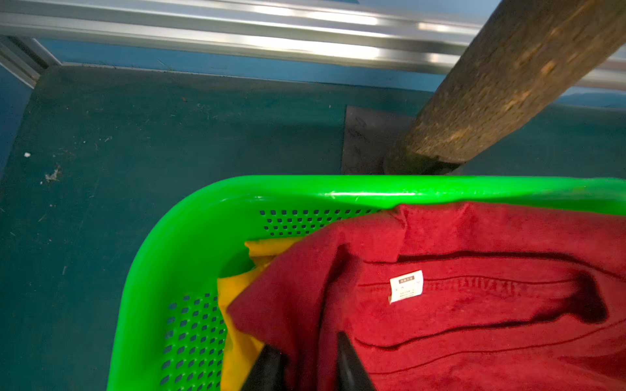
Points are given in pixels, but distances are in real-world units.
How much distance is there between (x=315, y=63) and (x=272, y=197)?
0.173 m

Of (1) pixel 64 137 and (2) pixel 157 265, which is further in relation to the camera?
(1) pixel 64 137

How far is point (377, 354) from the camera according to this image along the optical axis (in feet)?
0.551

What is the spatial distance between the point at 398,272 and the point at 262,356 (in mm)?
125

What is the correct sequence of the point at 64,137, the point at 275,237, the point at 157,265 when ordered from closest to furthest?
the point at 157,265, the point at 275,237, the point at 64,137

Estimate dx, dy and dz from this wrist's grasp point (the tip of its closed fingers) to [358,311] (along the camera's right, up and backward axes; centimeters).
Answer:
(3.6, -2.7, -7.1)

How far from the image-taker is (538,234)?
16.3 cm

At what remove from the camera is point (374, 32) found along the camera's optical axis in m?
0.224

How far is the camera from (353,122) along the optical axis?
0.876 feet

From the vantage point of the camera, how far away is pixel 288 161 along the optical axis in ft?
0.812

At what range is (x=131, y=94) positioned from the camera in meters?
0.256

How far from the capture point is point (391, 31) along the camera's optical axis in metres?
0.225

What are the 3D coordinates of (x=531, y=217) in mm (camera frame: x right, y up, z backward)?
(162, -10, -159)

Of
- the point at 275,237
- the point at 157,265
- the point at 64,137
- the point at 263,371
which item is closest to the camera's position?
the point at 263,371

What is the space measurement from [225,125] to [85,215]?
0.163 m

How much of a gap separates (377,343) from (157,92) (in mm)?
335

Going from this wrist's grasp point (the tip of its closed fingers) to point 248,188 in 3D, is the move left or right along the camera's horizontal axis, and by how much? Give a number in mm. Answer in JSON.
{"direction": "left", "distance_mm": 38}

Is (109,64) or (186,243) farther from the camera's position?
(109,64)

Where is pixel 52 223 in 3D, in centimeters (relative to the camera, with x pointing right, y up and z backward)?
(-25.5, -1.9, -21.6)

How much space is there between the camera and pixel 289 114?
0.264 m

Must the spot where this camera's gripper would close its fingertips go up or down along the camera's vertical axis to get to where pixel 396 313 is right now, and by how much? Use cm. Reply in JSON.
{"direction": "down", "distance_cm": 3.2}

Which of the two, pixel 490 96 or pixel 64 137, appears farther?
pixel 64 137

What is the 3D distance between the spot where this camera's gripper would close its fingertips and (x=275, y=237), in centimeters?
8.1

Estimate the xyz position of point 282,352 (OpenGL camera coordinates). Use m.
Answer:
(-0.010, -0.052, -0.082)

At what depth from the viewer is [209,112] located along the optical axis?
0.258 meters
